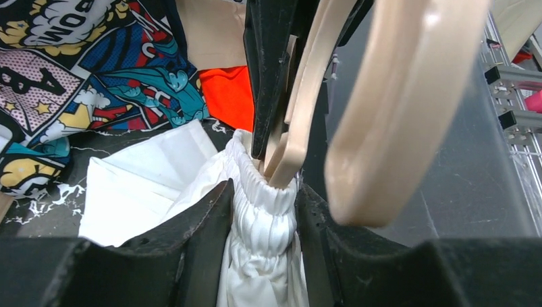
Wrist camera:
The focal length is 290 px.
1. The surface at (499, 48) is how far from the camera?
67.3 cm
